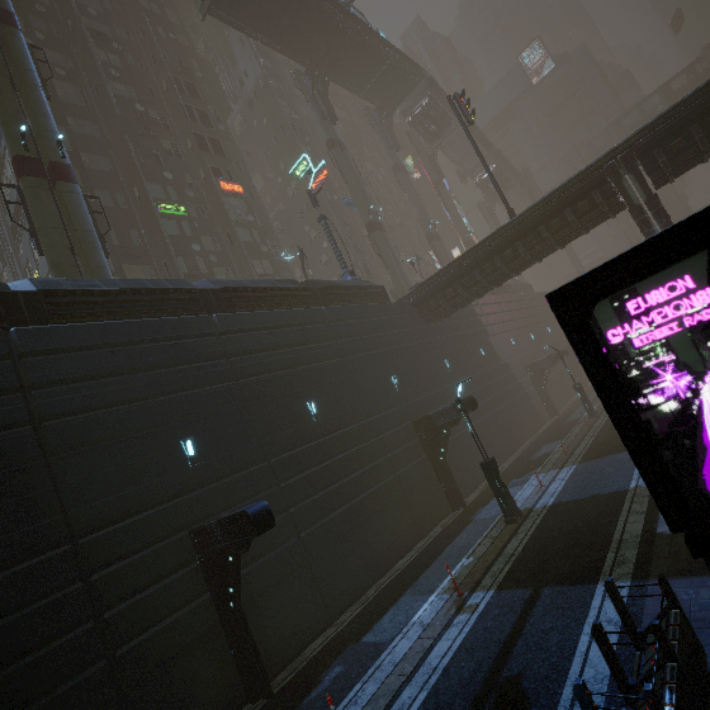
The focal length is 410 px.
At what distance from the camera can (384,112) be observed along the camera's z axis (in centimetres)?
4639

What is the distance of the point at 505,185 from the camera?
5778 centimetres

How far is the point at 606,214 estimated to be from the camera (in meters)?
19.7

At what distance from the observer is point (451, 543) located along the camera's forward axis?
15.9 meters

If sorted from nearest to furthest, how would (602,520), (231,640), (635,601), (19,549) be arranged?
1. (635,601)
2. (19,549)
3. (231,640)
4. (602,520)

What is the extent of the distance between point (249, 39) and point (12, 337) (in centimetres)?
4990

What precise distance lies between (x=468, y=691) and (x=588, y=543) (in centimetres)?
571

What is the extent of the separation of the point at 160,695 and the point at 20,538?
5164 millimetres

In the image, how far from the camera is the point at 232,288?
17575 mm

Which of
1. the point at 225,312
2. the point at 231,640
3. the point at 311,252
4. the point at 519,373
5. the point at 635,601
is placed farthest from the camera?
the point at 311,252

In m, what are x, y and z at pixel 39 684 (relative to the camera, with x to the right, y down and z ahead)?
(-6.75, 7.07, 8.70)

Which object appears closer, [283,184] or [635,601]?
[635,601]

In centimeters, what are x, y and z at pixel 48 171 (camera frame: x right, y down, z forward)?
(-1389, -829, 1919)

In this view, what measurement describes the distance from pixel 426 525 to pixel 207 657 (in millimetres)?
10724

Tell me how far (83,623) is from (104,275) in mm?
13824

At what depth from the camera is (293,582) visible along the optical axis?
1345 cm

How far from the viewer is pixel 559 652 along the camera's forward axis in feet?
25.0

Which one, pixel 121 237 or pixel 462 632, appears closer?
pixel 462 632

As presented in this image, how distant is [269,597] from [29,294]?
461 inches

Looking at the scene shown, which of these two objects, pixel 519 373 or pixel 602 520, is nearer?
pixel 602 520

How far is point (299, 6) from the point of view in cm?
3352

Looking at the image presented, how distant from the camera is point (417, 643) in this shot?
10069 millimetres

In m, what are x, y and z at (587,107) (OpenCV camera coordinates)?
(38.86, -41.21, 67.79)
